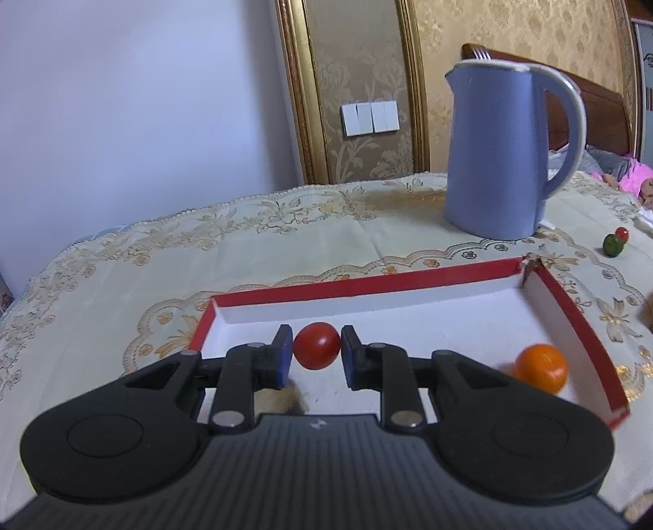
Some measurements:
The scene depth at the red tray at 367,281 is 10 in.
The red cherry tomato at 317,345 is at a depth of 6 in.
In camera coordinates, the point at 310,197 has a depth of 22 in.
The point at 238,254 appears at a camera distance of 16 in.
Of the point at 160,42 and the point at 467,177, nearest the camera position is the point at 467,177.
